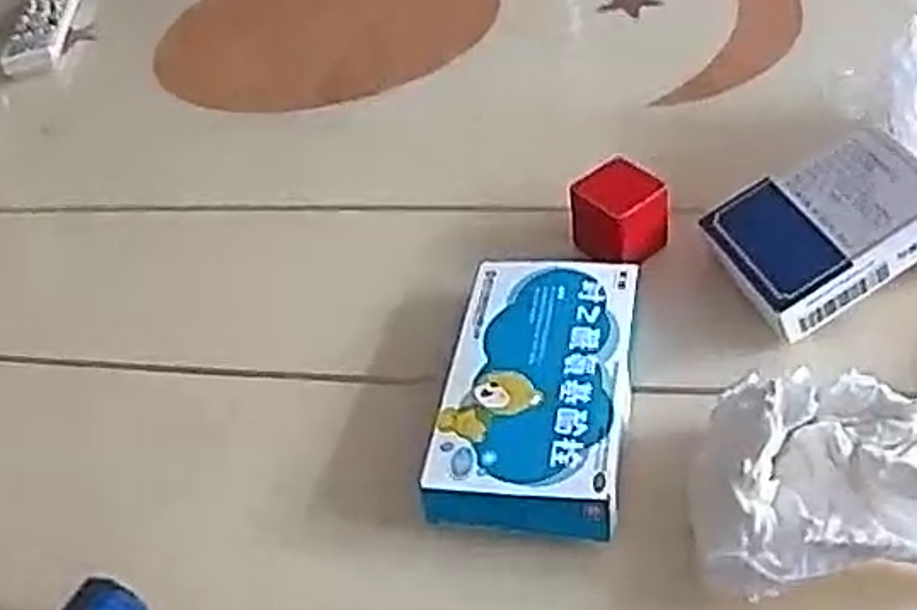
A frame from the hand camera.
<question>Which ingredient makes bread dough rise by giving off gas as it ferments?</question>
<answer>Yeast</answer>
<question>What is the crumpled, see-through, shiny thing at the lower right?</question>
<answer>A clear plastic bag or wrapper</answer>
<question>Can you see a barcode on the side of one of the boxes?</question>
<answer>Yes, on the right-hand box</answer>
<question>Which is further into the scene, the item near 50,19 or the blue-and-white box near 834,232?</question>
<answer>item near 50,19</answer>
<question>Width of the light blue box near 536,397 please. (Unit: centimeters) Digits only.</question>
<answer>6.2</answer>
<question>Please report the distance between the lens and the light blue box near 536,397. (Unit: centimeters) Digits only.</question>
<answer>34.5</answer>
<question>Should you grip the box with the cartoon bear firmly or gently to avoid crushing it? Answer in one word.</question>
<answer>Gently</answer>
